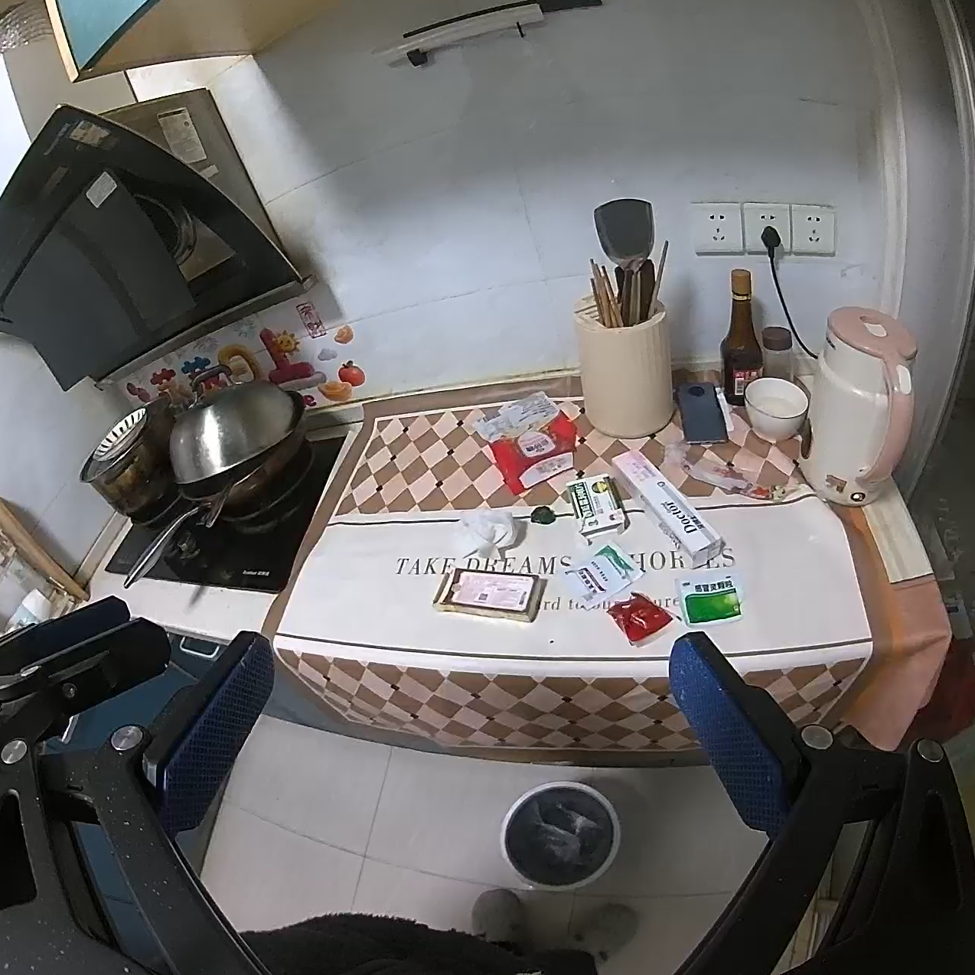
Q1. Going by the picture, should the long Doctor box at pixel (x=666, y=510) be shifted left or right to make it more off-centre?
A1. right

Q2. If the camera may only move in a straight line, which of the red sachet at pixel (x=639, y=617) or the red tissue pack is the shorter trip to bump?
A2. the red sachet

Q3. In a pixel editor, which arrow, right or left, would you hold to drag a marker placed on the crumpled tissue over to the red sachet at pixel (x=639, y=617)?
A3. right

